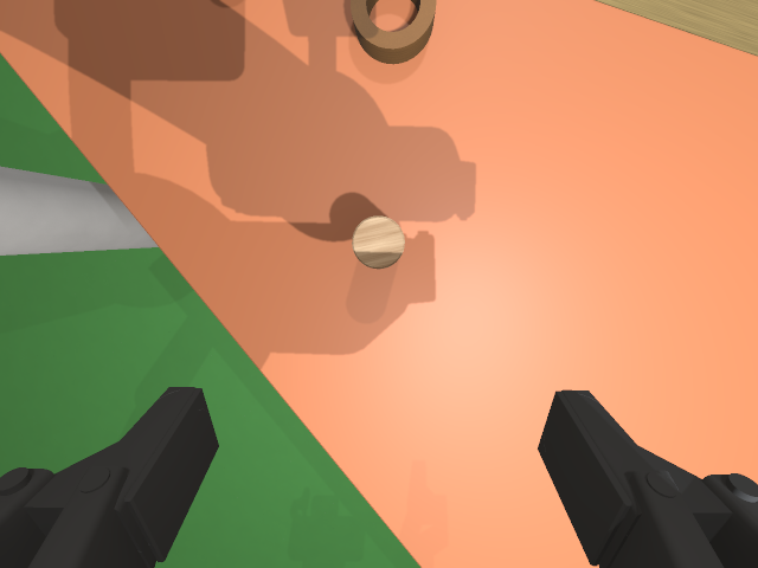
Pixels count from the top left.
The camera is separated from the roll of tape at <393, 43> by 0.208 meters.
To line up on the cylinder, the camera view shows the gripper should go up.
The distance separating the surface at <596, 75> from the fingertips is 0.252 meters.
